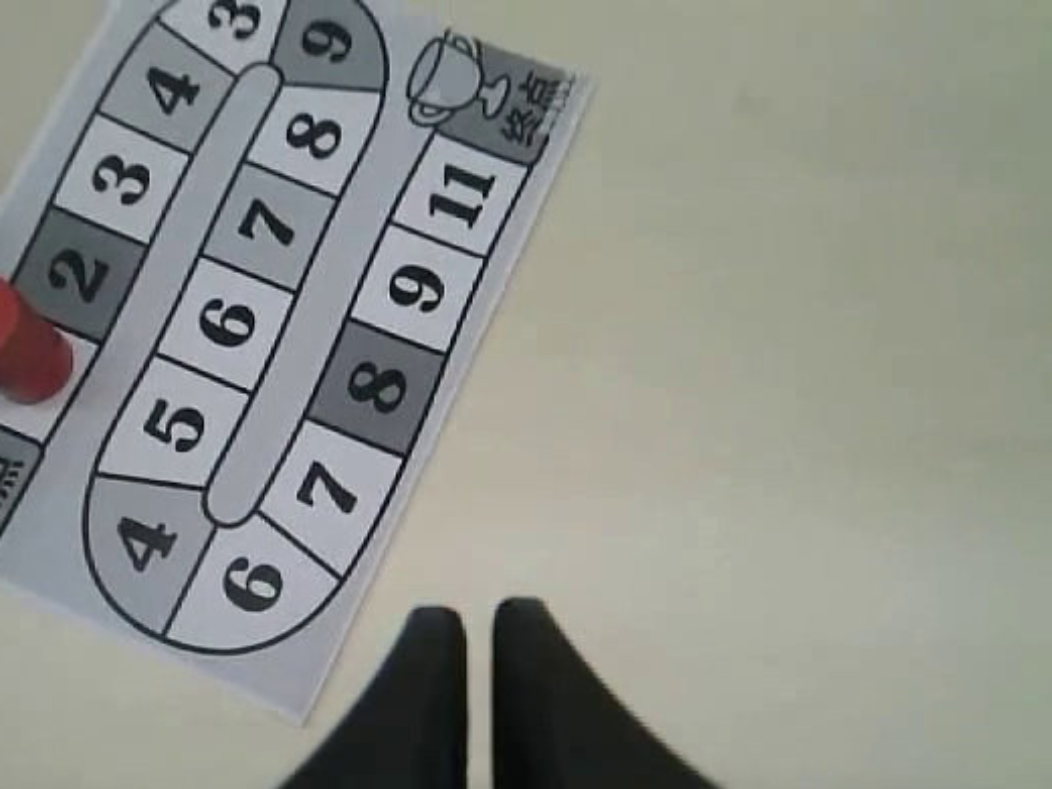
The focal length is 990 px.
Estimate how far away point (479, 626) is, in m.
0.38
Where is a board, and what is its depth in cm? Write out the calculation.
Position in the image: (267, 210)
Endpoints: (3, 198), (451, 403)
Apparent size = √((451 - 3)² + (403 - 198)²) = 493 px
Actual size ≈ 21.0 cm
Depth = focal length · actual size / apparent size = 990 · 21.0 / 493 = 42.2 cm
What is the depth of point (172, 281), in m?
0.42
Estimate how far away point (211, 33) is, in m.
0.44
